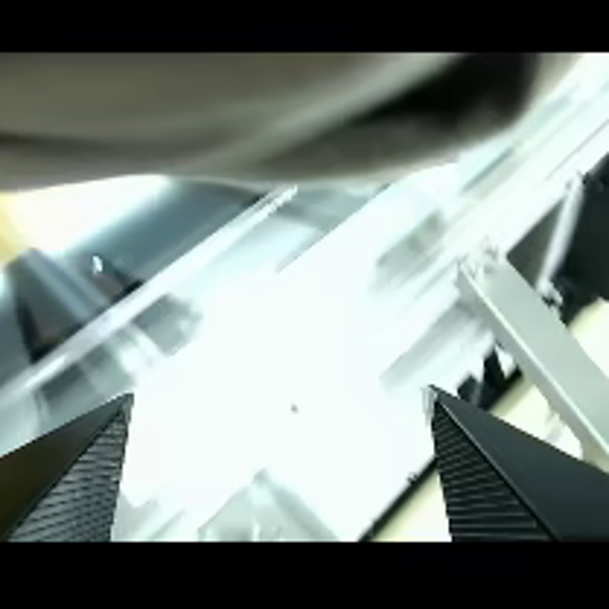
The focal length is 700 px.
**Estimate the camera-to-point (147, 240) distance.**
10 inches

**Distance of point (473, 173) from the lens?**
16 inches

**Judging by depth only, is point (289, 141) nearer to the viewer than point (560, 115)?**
yes

